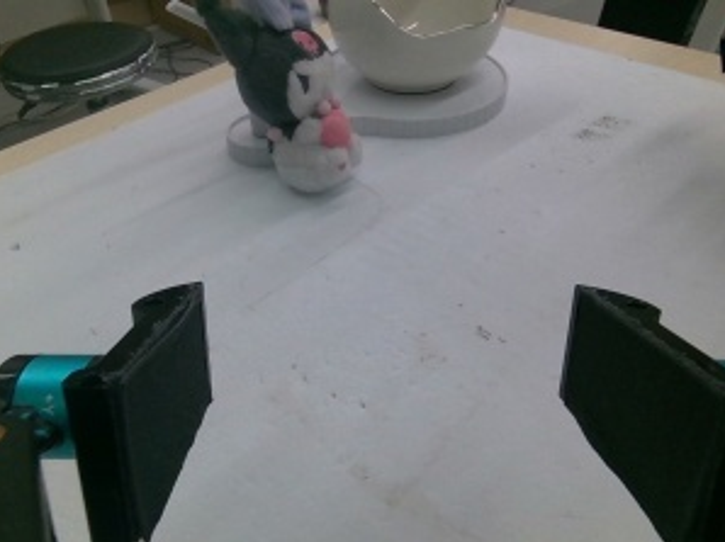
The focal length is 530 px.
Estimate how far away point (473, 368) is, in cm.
25.0
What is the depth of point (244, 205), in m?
0.345
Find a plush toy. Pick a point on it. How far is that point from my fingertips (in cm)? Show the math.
Where the fingertips would meet: pixel (381, 326), depth ≈ 11.4 cm
Plush toy: pixel (280, 57), depth ≈ 29.9 cm
Forward = object depth − fingertip depth = 29.9 − 11.4 = 18.5 cm
Right of the fingertips ≈ -4.1 cm
Down from the fingertips ≈ -14.1 cm
Straight-line distance = √(forward² + right² + down²) = √(18.5² + (-4.1)² + (-14.1)²) = 23.6 cm
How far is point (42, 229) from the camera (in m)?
0.335
